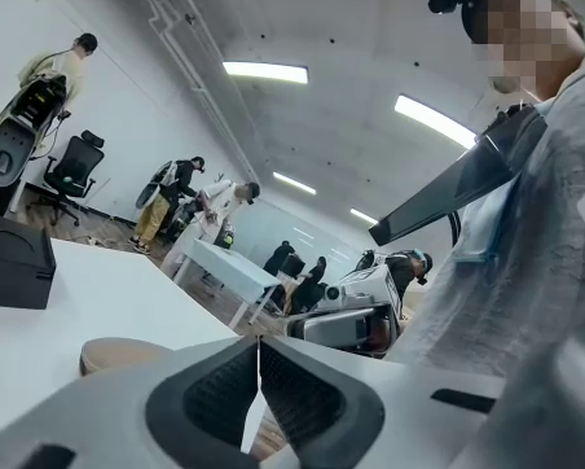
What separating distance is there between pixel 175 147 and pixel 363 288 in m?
3.996

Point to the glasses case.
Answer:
(121, 353)

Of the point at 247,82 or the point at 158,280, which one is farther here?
the point at 247,82

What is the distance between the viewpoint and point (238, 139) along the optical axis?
13.143ft

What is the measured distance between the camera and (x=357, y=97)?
259.0cm

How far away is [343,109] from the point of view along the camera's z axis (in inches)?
114.39

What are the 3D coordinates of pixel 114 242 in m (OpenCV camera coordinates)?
(-2.323, 0.098, 1.932)

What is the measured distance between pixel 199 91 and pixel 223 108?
583 millimetres

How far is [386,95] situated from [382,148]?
104.0 centimetres

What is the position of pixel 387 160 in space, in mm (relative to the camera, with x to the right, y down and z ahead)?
(1781, -1363, 3433)

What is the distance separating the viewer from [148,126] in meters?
2.414

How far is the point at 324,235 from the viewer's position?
510.0cm

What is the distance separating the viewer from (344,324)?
166mm

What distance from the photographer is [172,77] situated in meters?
2.332

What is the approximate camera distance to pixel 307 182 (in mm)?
5428

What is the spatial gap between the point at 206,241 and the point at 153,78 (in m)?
2.803

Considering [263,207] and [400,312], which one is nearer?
[400,312]

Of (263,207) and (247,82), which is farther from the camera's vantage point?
(263,207)
